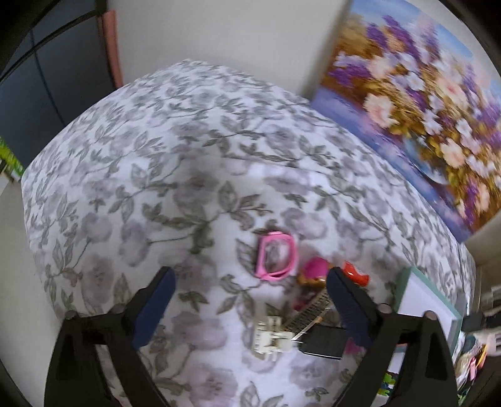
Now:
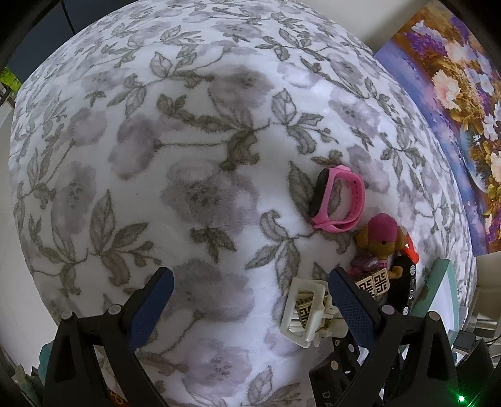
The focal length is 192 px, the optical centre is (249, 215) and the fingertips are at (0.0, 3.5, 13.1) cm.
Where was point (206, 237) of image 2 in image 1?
[189, 297]
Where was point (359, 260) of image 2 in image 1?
[303, 294]
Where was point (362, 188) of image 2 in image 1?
[295, 242]
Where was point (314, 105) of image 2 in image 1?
[251, 186]
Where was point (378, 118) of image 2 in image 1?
[309, 176]
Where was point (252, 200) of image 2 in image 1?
[213, 270]
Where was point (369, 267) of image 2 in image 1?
[309, 299]
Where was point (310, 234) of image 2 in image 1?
[258, 285]
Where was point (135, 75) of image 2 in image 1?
[123, 187]
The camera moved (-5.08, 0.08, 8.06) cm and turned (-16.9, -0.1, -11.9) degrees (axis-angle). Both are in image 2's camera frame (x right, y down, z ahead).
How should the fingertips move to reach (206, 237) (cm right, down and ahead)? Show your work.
Same point in image 1: (189, 297)
Lens distortion: too large to triangulate
Depth by eye ≈ 14.0 cm
Right of the camera = (x - centre x) · depth / focal length = (206 - 249) · 14.0 / 192 = -3.1 cm
Down from the camera = (y - centre y) · depth / focal length = (237 - 215) · 14.0 / 192 = 1.6 cm
From the fingertips = (right, down, depth) - fingertips = (-3.1, 1.6, 14.0) - (0.0, 3.5, 13.1) = (-3.1, -1.9, 0.9) cm
If I closed now, would that point be between the fingertips? maybe
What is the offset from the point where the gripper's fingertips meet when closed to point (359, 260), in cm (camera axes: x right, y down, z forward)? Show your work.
Same point in image 1: (303, 294)
Lens distortion: too large to triangulate
Depth by eye ≈ 15.1 cm
Right of the camera ≈ 10.0 cm
Down from the camera ≈ 4.1 cm
From the fingertips = (right, down, depth) - fingertips = (10.0, 4.1, 15.1) - (0.0, 3.5, 13.1) = (10.0, 0.6, 2.0) cm
If I closed now, would that point be between the fingertips? no
